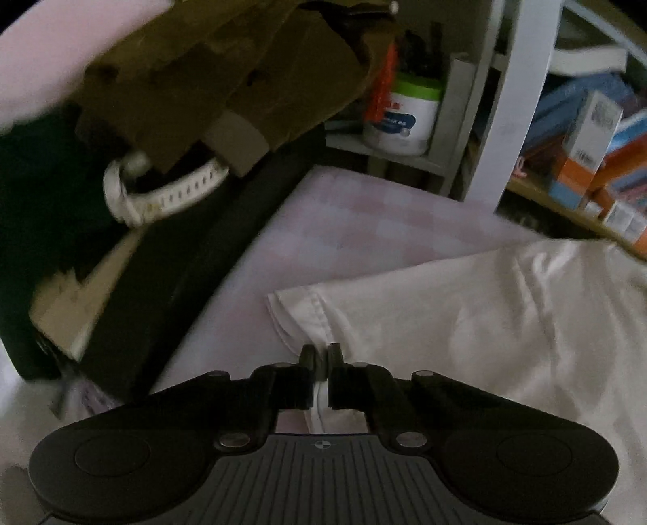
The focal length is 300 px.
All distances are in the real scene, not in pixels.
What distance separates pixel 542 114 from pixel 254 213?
346 millimetres

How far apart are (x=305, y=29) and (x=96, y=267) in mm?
227

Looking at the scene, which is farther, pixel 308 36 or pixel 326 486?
pixel 308 36

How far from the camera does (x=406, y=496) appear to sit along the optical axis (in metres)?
0.042

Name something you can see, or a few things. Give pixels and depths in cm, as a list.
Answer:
- white strap (161,198): 16.7 cm

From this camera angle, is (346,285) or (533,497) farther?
(346,285)

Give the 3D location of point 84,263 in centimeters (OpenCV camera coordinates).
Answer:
(-16.9, -1.1, 16.4)

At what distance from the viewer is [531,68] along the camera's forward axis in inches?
7.03

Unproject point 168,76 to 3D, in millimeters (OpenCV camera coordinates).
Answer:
(-100, -130, 143)

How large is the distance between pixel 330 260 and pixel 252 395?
4.67 inches

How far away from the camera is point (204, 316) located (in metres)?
0.151

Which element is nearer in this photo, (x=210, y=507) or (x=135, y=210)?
(x=210, y=507)

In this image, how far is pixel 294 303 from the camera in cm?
16.1

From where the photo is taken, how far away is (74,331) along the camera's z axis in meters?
0.135

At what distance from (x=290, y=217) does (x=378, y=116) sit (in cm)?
18.0

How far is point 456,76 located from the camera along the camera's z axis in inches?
9.93

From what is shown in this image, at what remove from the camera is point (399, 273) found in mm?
185

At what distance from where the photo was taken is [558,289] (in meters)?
0.190
